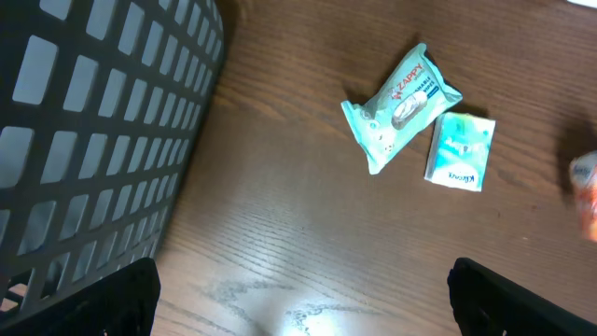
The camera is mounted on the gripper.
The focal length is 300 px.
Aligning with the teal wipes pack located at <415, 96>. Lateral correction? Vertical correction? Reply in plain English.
Centering the claw on the teal wipes pack located at <415, 96> means moving it 112 mm right and 5 mm up.
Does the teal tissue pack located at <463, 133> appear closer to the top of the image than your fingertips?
Yes.
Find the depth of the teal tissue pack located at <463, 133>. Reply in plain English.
The camera sees the teal tissue pack located at <463, 133> at a depth of 303 mm.
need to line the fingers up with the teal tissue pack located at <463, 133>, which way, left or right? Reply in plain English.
Horizontally, the teal tissue pack located at <463, 133> is offset from the gripper to the right.
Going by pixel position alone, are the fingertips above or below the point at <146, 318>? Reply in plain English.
The fingertips appear above the point at <146, 318> in the photo.
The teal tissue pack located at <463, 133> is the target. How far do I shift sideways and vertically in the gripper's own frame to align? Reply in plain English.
To line the gripper up with the teal tissue pack located at <463, 133> in its own frame, it should move 163 mm right and 30 mm down.
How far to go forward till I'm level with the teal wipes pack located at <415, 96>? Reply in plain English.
Along where the gripper points, the separation between its tips and the teal wipes pack located at <415, 96> is 227 mm.
